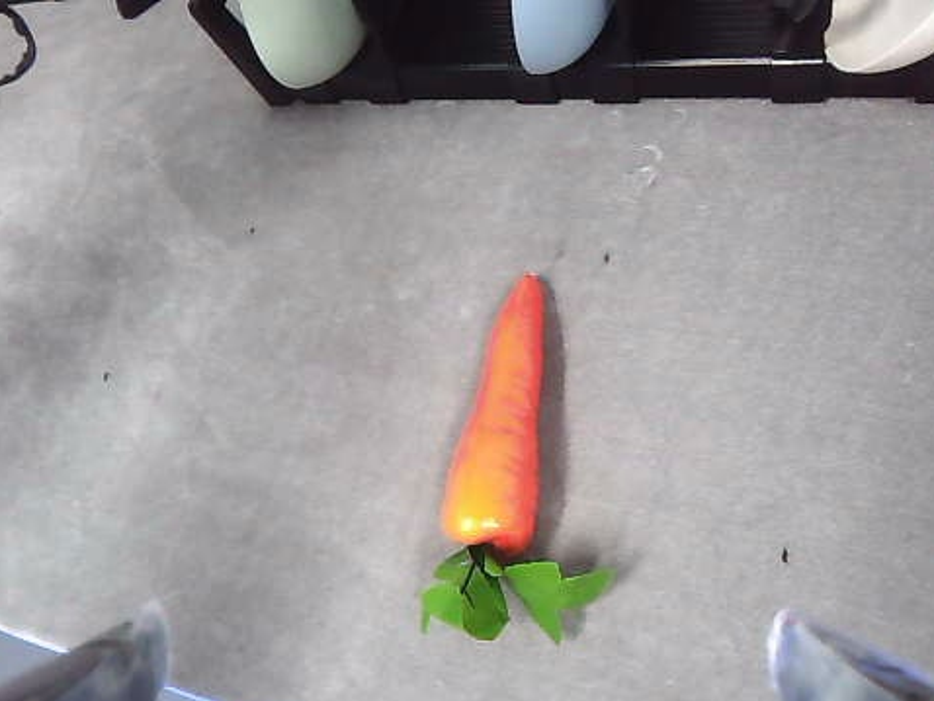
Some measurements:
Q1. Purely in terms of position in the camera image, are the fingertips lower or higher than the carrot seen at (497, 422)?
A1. lower

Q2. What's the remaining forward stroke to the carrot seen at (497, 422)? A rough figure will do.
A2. 0.25 meters

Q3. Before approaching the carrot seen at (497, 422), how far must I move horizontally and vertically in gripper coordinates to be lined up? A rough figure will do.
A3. right by 0.01 meters; down by 0.05 meters

